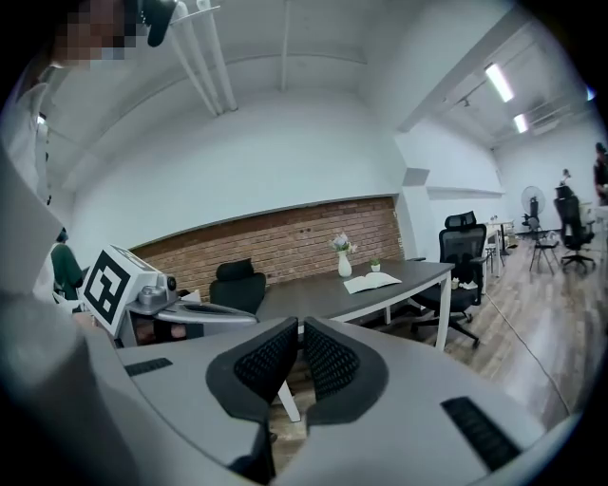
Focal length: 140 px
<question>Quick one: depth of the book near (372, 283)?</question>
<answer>The book near (372, 283) has a depth from the camera of 0.7 meters.</answer>
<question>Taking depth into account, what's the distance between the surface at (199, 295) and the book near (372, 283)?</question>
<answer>The surface at (199, 295) and the book near (372, 283) sit about 1.4 meters from each other.</answer>
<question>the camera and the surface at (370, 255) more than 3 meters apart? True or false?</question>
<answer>false</answer>
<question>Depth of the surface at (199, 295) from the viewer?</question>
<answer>The surface at (199, 295) is at a depth of 1.1 meters.</answer>
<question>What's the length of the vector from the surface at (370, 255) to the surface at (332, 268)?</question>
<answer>Straight-line distance, the surface at (370, 255) to the surface at (332, 268): 0.4 meters.</answer>
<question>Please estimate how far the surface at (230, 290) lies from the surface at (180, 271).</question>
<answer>Taking depth into account, the surface at (230, 290) and the surface at (180, 271) are 0.7 meters apart.</answer>
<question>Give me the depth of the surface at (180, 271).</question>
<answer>From where the picture was taken, the surface at (180, 271) is about 1.2 meters away.</answer>
